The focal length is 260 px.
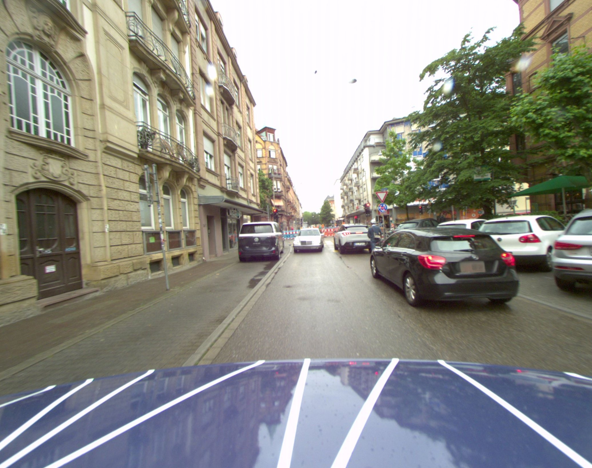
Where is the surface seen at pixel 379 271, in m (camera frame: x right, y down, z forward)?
(2.17, 0.97, 6.65)

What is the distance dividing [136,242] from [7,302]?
150 inches

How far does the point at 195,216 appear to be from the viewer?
1292 centimetres

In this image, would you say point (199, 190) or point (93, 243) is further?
point (199, 190)

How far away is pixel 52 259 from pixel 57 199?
1412mm

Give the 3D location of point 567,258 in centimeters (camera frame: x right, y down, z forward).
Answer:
(503, 46, 459)

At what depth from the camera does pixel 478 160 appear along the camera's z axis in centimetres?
1534

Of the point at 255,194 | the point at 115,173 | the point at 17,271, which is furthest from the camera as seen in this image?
the point at 255,194

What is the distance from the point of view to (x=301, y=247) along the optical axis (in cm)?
1531

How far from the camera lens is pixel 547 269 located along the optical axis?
20.3 ft

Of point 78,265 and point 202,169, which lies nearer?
point 78,265

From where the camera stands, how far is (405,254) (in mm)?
5783

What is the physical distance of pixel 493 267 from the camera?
405 cm

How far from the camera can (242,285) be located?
800cm

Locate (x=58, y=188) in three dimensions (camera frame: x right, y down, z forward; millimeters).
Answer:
(-5464, -1045, 6265)

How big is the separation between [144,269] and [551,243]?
11925mm

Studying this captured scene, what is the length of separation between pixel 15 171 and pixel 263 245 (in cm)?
803

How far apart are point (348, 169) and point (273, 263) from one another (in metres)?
57.6

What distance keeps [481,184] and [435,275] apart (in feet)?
49.0

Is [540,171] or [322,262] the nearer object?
[322,262]

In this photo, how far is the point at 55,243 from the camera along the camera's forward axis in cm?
638

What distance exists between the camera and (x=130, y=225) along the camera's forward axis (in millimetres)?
8394

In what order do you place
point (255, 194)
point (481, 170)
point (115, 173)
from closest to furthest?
1. point (115, 173)
2. point (481, 170)
3. point (255, 194)
